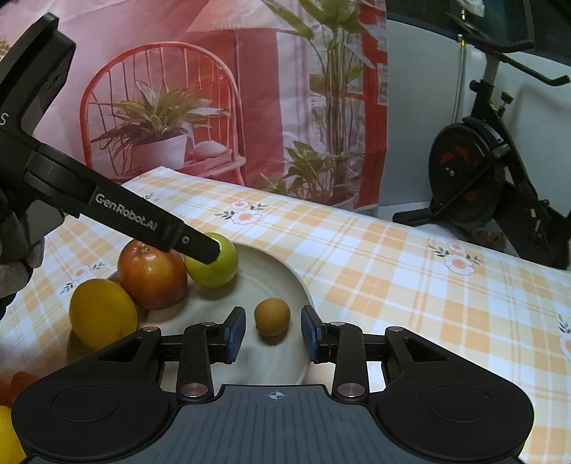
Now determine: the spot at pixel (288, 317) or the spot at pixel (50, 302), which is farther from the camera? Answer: the spot at pixel (50, 302)
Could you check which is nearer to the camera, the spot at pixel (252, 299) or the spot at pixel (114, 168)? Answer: the spot at pixel (252, 299)
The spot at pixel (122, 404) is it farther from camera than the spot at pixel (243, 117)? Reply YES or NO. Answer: NO
